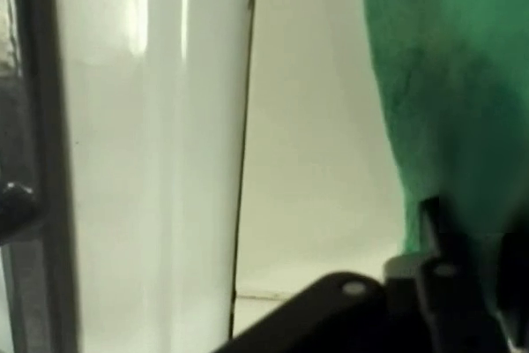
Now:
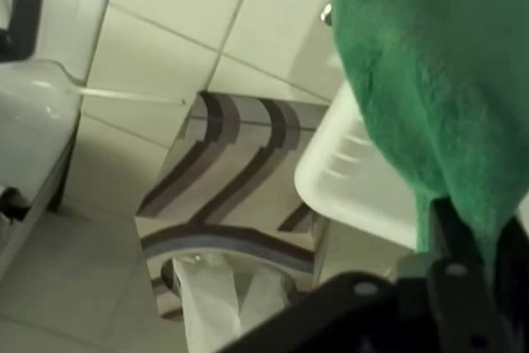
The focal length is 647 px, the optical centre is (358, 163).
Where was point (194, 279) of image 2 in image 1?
out of view
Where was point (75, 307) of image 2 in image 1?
out of view
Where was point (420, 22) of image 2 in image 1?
out of view
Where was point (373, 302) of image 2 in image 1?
on the gripper
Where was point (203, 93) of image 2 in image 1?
out of view
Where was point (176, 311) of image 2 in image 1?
out of view
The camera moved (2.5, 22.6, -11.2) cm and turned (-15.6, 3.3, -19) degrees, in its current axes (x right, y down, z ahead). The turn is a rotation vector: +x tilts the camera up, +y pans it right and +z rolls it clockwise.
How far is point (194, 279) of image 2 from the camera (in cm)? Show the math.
In image 1: out of view, so can't triangulate
Depth ≈ 39.1 cm
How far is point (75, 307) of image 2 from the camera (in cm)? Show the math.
In image 1: out of view, so can't triangulate
Depth ≈ 54.5 cm
